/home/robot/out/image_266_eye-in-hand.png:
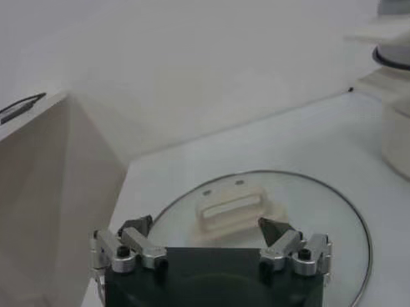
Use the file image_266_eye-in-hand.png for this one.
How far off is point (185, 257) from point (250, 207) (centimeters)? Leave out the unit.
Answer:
18.4
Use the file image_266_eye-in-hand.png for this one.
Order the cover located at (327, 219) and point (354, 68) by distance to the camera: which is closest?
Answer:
cover located at (327, 219)
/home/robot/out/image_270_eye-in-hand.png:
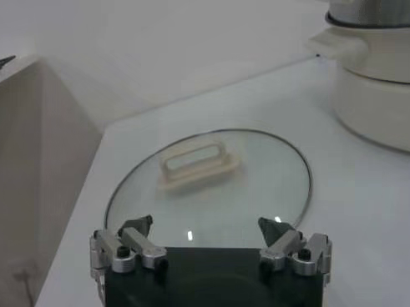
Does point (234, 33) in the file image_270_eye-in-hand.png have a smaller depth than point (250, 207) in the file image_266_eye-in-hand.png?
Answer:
no
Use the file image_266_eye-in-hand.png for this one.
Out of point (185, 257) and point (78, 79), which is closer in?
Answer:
point (185, 257)
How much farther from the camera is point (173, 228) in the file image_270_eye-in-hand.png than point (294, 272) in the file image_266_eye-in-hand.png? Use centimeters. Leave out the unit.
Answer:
19.3
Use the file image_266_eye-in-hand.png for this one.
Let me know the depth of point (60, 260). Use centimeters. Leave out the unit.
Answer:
76.8
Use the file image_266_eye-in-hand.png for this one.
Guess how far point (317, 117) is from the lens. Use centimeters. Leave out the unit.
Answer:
55.9
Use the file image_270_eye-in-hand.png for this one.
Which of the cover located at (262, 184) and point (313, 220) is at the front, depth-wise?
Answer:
point (313, 220)
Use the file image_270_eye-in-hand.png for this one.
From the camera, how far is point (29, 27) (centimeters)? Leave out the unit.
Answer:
54.0
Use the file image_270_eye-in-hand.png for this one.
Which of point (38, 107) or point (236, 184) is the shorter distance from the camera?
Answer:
point (236, 184)
